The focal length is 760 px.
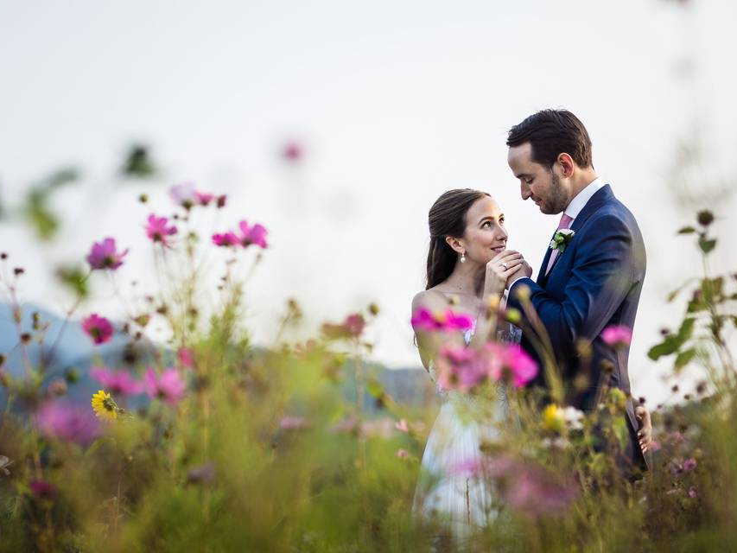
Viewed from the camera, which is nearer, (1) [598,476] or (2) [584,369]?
(1) [598,476]

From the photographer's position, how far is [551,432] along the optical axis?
200 cm

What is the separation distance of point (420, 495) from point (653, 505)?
77cm

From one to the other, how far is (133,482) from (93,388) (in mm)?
534

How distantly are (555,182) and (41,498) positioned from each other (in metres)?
2.40

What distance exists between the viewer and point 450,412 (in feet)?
10.8

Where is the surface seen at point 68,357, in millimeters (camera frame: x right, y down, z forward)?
(-1159, 313, 2962)

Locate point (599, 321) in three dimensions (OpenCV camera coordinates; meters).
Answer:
(0.88, 0.17, 2.88)

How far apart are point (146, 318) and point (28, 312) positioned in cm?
61

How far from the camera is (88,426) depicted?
7.93 ft

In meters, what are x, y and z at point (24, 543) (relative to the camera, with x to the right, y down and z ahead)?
(-1.12, 0.87, 2.49)

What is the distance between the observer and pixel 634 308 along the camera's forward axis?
3.14 meters

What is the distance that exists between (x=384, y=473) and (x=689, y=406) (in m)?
1.10

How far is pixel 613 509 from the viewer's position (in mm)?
1860

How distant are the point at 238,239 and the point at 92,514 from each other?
1068mm

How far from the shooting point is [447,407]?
3.39 meters

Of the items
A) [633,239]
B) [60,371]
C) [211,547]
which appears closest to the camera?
[211,547]

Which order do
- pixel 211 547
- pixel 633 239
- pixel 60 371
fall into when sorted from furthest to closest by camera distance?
pixel 633 239, pixel 60 371, pixel 211 547

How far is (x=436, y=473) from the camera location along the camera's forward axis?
7.14 feet

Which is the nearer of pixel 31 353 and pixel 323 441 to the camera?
pixel 323 441

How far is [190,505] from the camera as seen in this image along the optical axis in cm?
199

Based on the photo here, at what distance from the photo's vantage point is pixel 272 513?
74.6 inches
